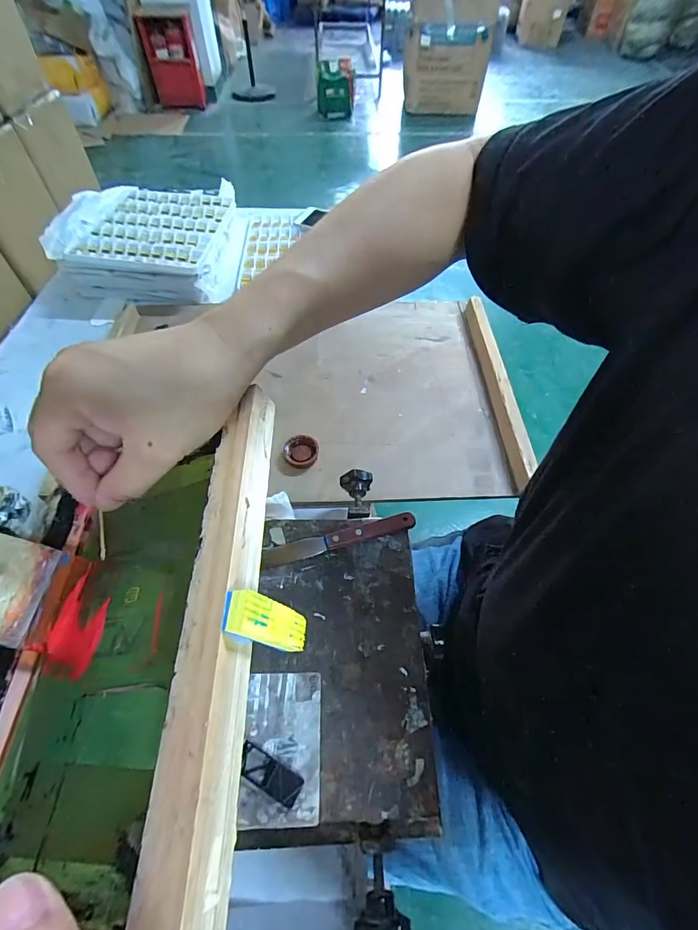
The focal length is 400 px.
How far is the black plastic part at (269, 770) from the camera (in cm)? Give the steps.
Opposite edges: (242, 753), (299, 794)
True size: about 5.3 cm
Apparent size = sqrt((299 - 242)^2 + (794 - 753)^2) = 70 px
Distance from the camera = focal length * true size / apparent size = 400 * 5.3 / 70 = 30.3 cm
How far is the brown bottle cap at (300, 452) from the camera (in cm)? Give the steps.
Opposite edges: (282, 452), (318, 452)
True size: about 4.9 cm
Apparent size = 318 - 282 = 36 px
Distance from the camera = focal length * true size / apparent size = 400 * 4.9 / 36 = 54.4 cm
